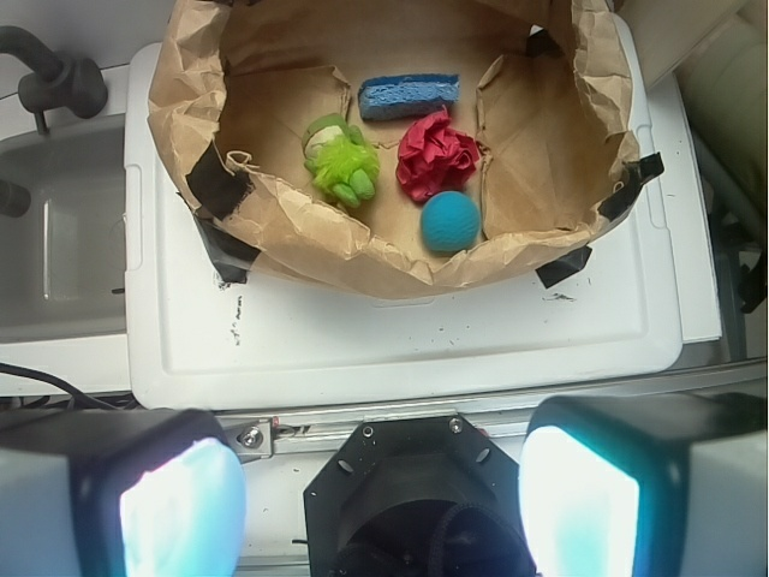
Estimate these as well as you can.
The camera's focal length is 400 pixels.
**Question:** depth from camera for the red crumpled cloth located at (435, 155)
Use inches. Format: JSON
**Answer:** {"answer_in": 10.0}

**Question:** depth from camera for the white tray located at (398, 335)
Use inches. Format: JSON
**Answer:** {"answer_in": 11.4}

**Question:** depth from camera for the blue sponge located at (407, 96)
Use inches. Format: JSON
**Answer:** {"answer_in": 10.7}

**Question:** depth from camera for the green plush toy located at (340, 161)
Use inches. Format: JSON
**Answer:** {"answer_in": 9.9}

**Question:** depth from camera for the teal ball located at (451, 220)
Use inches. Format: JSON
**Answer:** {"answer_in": 10.5}

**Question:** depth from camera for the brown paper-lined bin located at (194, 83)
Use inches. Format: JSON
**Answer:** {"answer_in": 7.6}

